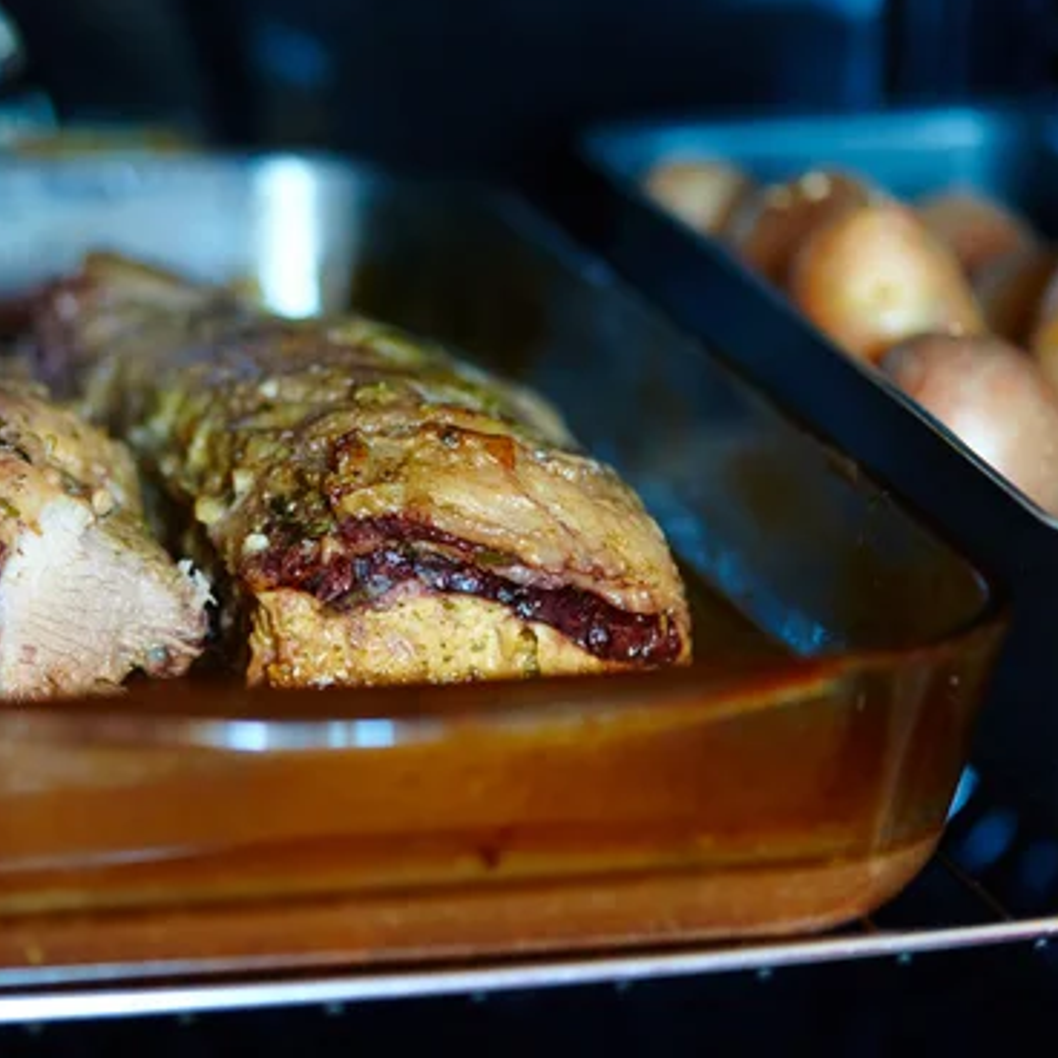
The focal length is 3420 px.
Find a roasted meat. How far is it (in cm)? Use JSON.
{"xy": [366, 493], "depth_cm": 76.4}
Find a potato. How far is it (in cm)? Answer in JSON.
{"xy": [1001, 415], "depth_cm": 83.8}
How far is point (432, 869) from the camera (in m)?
0.69
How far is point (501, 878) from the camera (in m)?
0.69
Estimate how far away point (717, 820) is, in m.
0.69
